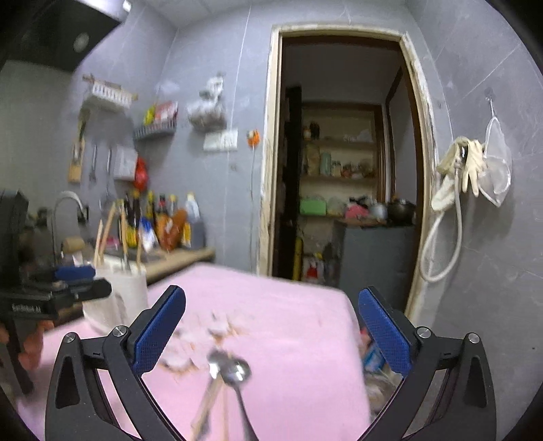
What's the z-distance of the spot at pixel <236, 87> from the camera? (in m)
0.840 m
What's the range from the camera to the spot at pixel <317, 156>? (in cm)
202.0 cm
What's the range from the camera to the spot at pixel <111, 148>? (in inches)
31.0 in
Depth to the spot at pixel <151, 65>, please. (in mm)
858 mm
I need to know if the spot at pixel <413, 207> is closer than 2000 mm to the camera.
yes
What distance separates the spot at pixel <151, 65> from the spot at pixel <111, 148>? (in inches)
24.4 in
